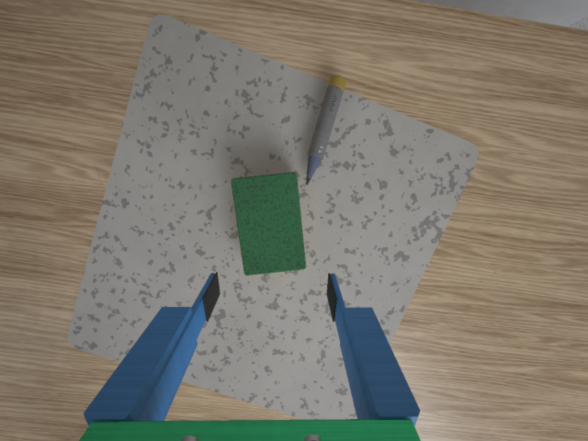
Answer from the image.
Please give distance of the sponge seen at (269, 223) from the marker seen at (324, 123).
1. 16.0 cm 2. 23.4 cm 3. 10.9 cm 4. 7.4 cm
=> 3. 10.9 cm
Please give distance of point (514, 344) from point (373, 110).
1. 32.2 cm 2. 58.6 cm 3. 17.7 cm
=> 1. 32.2 cm
Please give distance of point (258, 167) from point (430, 254).
1. 21.2 cm 2. 14.5 cm
=> 1. 21.2 cm
Please give distance of point (582, 114) from point (367, 175).
1. 47.8 cm 2. 22.9 cm 3. 208.7 cm 4. 99.9 cm
=> 2. 22.9 cm
How far does the camera sit from the marker seen at (324, 123)?
1. 21.4 cm 2. 13.4 cm
=> 1. 21.4 cm
Would you say point (222, 360) is behind the sponge seen at (269, 223), depth-wise, from the camera's view?
1. No 2. Yes
=> 2. Yes
Given point (582, 114) and point (514, 344), return the one farther from the camera.
1. point (514, 344) 2. point (582, 114)
=> 1. point (514, 344)
What's the camera depth reading for point (373, 110)?
1. 9.1 cm 2. 22.8 cm 3. 14.4 cm
=> 2. 22.8 cm
